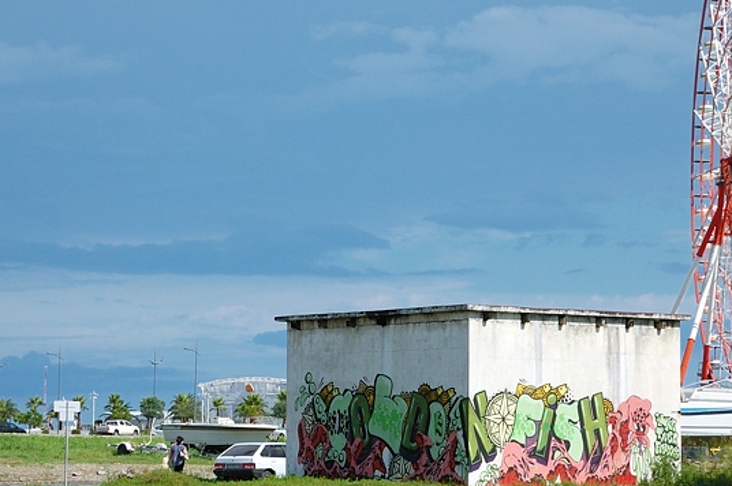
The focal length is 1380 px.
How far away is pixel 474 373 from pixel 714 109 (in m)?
22.9

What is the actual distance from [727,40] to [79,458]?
38.6 metres

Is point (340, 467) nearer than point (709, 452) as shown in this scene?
Yes

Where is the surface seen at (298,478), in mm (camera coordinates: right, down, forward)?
(-1863, 6528, 38307)

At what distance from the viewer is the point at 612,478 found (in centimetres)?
3680

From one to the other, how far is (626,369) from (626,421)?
146 cm

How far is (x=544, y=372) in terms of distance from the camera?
3680 cm

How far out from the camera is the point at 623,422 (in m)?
37.7

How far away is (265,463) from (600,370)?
11484 mm

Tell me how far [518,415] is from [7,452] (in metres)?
47.7

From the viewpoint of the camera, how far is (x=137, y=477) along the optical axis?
127 feet

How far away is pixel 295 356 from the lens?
140 feet

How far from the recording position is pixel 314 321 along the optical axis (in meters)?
41.9

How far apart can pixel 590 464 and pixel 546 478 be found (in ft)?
4.82

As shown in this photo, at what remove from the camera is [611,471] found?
1454 inches

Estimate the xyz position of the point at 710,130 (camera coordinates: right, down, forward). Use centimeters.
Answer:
(1371, -449, 5413)

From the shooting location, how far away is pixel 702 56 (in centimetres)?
5379

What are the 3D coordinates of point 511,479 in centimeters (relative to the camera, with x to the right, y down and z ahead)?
(375, 612, 3531)

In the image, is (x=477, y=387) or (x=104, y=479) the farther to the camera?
(x=104, y=479)

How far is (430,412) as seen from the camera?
3679 centimetres

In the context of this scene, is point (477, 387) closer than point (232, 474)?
Yes
